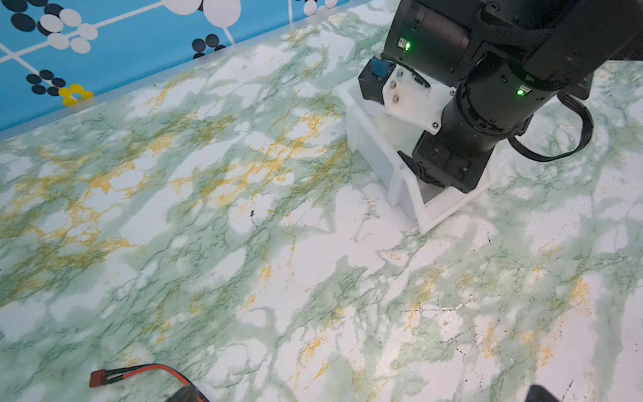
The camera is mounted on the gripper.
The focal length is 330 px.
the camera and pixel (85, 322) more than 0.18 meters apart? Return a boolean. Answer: true
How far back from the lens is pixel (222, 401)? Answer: about 0.324 meters
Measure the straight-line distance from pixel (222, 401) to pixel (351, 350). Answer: about 0.131 meters
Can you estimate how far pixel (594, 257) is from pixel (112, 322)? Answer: about 0.540 meters
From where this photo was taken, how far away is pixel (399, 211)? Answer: about 0.400 meters
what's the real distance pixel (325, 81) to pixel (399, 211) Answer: about 0.221 meters
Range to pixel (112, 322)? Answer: about 0.364 meters
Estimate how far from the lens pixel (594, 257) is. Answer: about 0.358 meters
